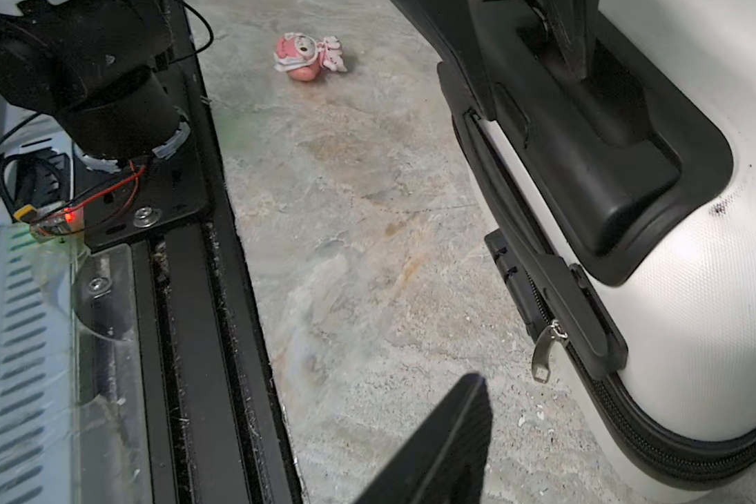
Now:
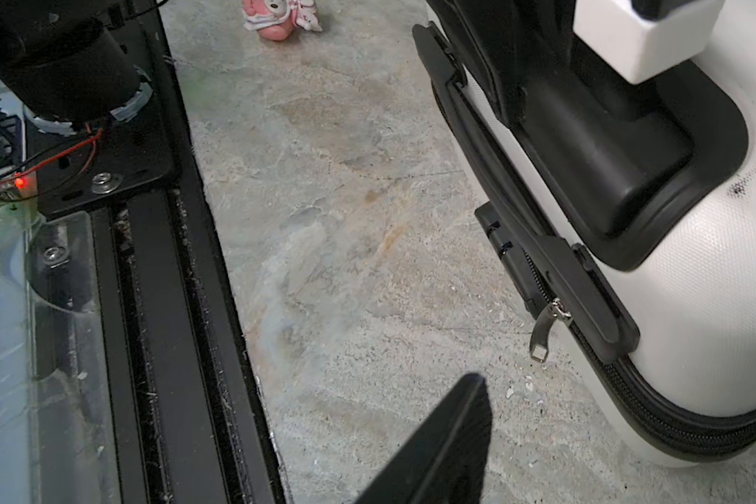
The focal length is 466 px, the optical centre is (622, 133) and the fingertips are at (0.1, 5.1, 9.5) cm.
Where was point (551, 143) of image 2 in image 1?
[545, 164]
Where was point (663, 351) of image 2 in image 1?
[652, 367]
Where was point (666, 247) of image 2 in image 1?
[651, 262]
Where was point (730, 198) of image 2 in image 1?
[711, 217]
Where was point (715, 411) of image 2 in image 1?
[709, 435]
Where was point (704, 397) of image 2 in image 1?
[696, 419]
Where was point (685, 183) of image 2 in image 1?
[670, 203]
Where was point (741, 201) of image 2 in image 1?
[722, 220]
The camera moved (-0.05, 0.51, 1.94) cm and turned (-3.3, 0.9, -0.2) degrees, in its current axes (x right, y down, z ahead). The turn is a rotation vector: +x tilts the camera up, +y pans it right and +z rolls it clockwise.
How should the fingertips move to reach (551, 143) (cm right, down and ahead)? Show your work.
Same point in image 1: (545, 164)
Lens distortion: small, but non-square pixels can throw off triangulation
Depth by eye ≈ 20.4 cm
Right of the camera = (x − centre x) × depth ÷ focal length = (551 − 622) × 20.4 ÷ 466 = -3.1 cm
Down from the camera = (y − centre y) × depth ÷ focal length = (143 − 133) × 20.4 ÷ 466 = 0.4 cm
Offset = (right, down, depth) − fingertips = (-3.1, 0.4, 20.4) − (0.1, 5.1, 9.5) = (-3.2, -4.7, 10.9) cm
Is that point where the fingertips would close? no
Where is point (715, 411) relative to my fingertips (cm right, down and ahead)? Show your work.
Same point in image 1: (709, 435)
Lens distortion: small, but non-square pixels can throw off triangulation
Depth by eye ≈ 19.2 cm
Right of the camera ≈ 3.8 cm
Down from the camera ≈ 10.7 cm
Offset = (right, down, depth) − fingertips = (3.8, 10.7, 19.2) − (0.1, 5.1, 9.5) = (3.7, 5.6, 9.7) cm
Is that point where the fingertips would close? no
